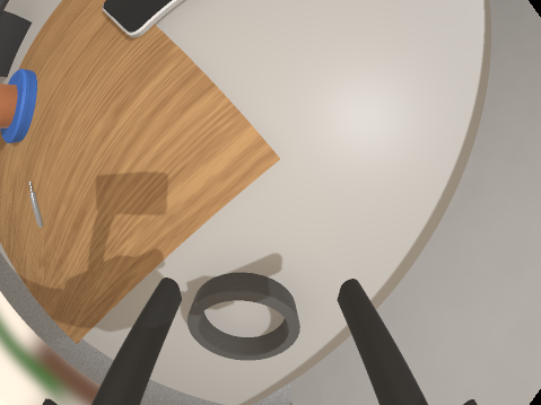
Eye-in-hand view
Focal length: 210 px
distance camera to the point at (171, 209) (metres): 0.14
the plug at (35, 207) depth value (metres): 0.12
measured distance the plug at (35, 207) to the point at (171, 209) (metres): 0.19
range to the point at (477, 281) (metres): 0.16
distance to the point at (376, 258) minus distance to the point at (321, 46) (metres): 0.05
the point at (249, 254) → the point at (285, 18) length (metres): 0.18
the point at (249, 254) depth (from camera) (metres): 0.15
